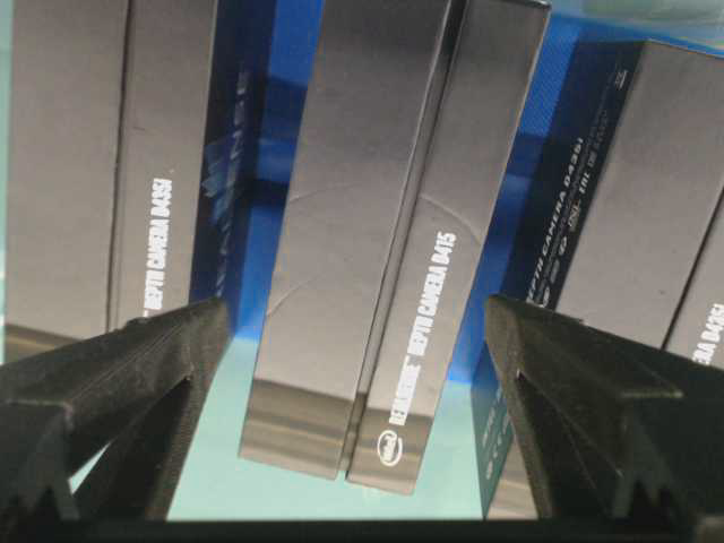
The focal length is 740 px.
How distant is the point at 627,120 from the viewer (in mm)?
182

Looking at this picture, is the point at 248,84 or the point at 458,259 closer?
the point at 458,259

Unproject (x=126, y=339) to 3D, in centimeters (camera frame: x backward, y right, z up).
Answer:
(-12.2, -3.8, -1.0)

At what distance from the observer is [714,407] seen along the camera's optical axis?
89 millimetres

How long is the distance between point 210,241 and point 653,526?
0.170 meters

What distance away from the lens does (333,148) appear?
0.191 meters

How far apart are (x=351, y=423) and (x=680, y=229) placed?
105 millimetres

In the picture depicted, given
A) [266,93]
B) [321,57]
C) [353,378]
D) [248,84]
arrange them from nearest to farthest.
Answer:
[321,57], [353,378], [248,84], [266,93]

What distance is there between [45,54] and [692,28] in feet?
0.659

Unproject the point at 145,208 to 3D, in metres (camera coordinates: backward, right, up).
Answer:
(-0.203, -0.059, 0.020)

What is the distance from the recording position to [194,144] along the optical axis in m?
0.198

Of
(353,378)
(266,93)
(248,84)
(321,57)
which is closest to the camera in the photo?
(321,57)

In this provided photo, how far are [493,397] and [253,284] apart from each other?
10.9 centimetres

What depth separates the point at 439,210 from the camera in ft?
0.635

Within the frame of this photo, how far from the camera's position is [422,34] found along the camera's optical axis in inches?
7.06

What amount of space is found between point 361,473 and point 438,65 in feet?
0.392

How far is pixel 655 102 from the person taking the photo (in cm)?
18.0

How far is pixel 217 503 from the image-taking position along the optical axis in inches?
14.74

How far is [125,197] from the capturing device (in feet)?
0.665

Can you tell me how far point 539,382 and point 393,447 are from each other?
0.096 meters

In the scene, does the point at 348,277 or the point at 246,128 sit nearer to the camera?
the point at 348,277

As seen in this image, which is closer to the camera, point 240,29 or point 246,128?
point 240,29

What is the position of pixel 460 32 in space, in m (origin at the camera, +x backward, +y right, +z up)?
(-0.178, 0.025, 0.060)
